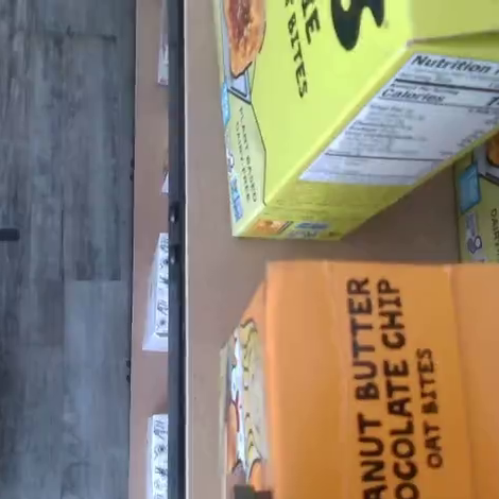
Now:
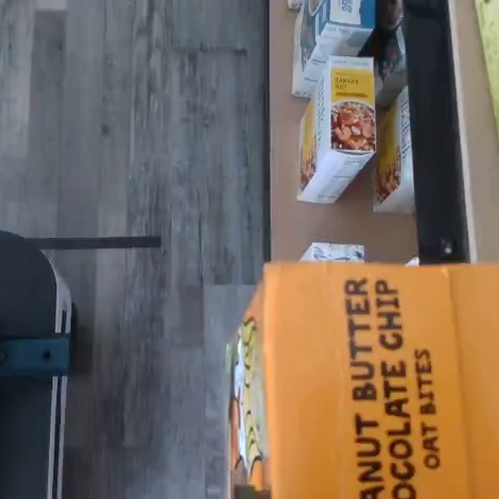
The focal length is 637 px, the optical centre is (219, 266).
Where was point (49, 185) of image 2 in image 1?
out of view
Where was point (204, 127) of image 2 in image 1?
[69, 115]
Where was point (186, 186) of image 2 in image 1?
[48, 176]
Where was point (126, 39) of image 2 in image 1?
out of view
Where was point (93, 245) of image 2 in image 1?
out of view
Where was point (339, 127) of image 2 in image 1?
hidden
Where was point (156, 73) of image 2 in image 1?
[18, 57]
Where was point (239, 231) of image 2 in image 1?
[105, 224]
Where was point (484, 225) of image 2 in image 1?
[198, 190]
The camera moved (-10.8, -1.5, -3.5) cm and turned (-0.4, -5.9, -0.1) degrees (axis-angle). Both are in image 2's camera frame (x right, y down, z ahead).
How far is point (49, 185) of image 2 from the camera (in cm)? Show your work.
Match in image 1: out of view, so can't triangulate
Depth ≈ 105.3 cm
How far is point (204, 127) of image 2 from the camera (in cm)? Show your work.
Match in image 1: (69, 115)
Lens distortion: small
Without the rotation = (69, 115) rotated by (0.4, 5.9, 0.1) degrees = (137, 113)
Shift in x = 137 − 204 = -67 px
Pixels from centre = 137 − 219 = -82 px
Depth = (focal length × move right − pixels from centre × move ahead) ÷ shift = (637 × (-10.8) − (-82) × (-3.5)) ÷ (-67) = (-6879.6 − 287) ÷ (-67) = -7166.6 ÷ (-67) = 107.0 cm
